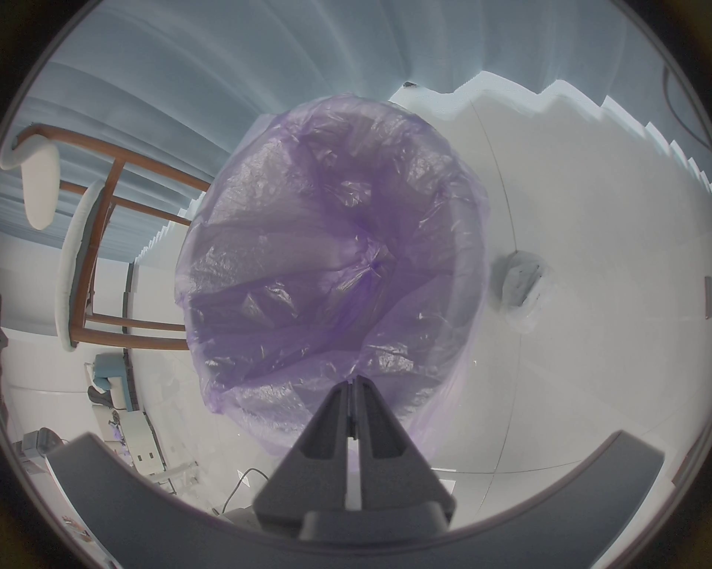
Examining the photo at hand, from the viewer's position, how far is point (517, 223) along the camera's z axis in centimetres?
24.2

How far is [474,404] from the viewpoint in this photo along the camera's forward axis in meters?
0.23

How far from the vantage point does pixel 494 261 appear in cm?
25.4

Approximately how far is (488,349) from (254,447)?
63.3cm

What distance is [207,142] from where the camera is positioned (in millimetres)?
410

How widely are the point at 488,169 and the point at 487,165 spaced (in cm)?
1.1

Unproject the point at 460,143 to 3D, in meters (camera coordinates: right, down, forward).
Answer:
(0.201, -0.272, 0.287)

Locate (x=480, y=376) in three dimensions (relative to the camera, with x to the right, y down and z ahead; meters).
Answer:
(0.185, 0.135, 0.237)

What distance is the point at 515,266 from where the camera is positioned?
22.7cm

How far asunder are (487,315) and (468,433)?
190 mm

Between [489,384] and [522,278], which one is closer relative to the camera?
[522,278]

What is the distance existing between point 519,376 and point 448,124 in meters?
0.47

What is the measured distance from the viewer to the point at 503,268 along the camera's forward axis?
24.7cm

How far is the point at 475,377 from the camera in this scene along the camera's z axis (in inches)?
9.43

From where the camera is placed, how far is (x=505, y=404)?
0.695ft

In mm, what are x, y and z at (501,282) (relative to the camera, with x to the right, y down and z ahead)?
(220, -4, 245)

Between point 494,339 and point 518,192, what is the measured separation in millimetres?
247

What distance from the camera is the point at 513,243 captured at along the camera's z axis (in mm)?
243

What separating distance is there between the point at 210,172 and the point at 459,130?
0.75 meters
